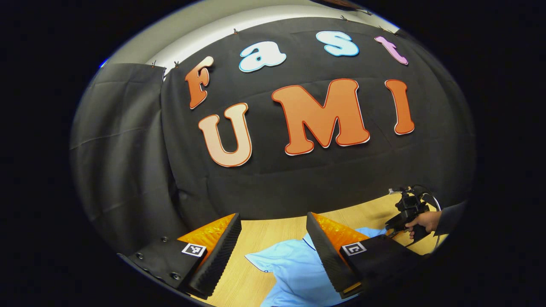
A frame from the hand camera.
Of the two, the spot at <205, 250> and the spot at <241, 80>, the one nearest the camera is the spot at <205, 250>.
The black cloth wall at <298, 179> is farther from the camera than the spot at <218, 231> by 20in.
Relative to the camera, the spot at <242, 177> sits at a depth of 26in.
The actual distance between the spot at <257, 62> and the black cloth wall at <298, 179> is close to 26in.
